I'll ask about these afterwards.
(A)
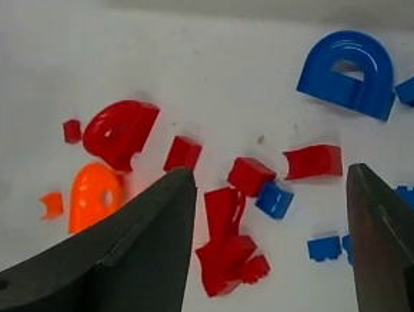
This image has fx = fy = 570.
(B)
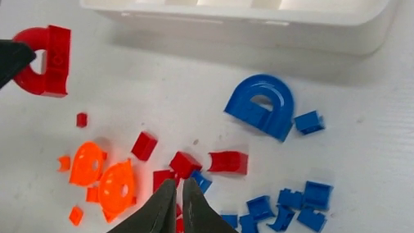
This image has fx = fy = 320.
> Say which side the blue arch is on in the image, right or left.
right
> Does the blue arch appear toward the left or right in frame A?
right
